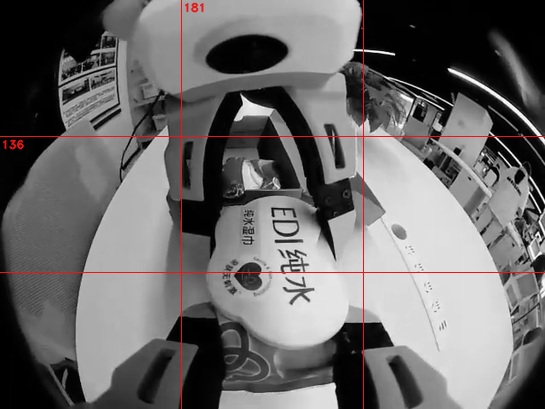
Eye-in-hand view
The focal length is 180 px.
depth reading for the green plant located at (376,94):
35.8 centimetres.
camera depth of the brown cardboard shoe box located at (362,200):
21.5 centimetres.
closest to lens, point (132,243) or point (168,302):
Point (168,302).
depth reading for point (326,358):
6.5 centimetres.
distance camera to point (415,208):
37.6 centimetres.
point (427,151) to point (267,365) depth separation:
222.9 centimetres.
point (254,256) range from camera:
9.2 centimetres.
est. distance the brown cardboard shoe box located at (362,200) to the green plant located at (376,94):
39.4 centimetres.
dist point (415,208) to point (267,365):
49.2 centimetres.
